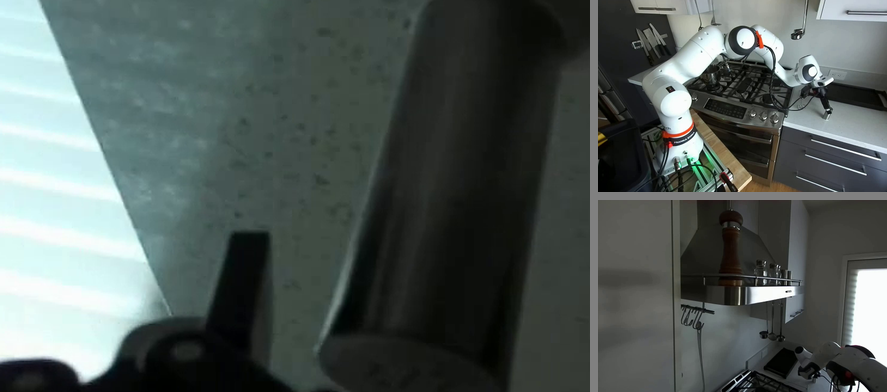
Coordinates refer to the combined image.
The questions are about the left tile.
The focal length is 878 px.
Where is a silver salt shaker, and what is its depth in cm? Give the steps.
Position in the image: (456, 197)
Endpoints: (373, 176), (533, 225)
Apparent span = sqrt((533 - 373)^2 + (225 - 176)^2) = 167 px
Physical span: about 3.0 cm
Depth = focal length * physical span / apparent span = 878 * 3.0 / 167 = 15.8 cm
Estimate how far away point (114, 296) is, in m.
0.743
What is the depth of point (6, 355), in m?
0.712
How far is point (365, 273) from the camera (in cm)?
14.9
